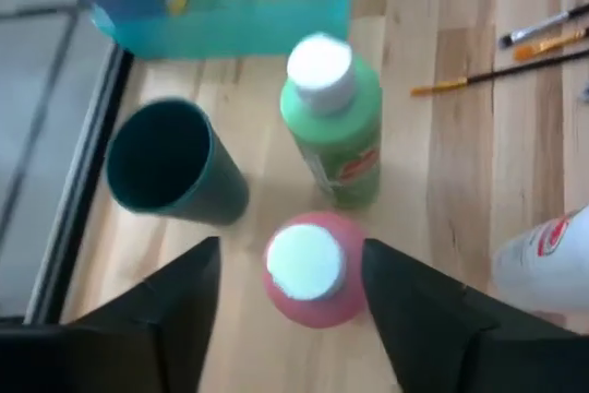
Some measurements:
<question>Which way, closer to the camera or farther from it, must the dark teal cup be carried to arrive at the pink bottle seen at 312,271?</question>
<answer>closer</answer>
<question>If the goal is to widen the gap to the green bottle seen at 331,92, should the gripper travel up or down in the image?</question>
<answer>down</answer>
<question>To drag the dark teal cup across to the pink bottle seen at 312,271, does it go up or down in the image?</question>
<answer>down</answer>
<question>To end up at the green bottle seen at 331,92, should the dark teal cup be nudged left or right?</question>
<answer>right</answer>
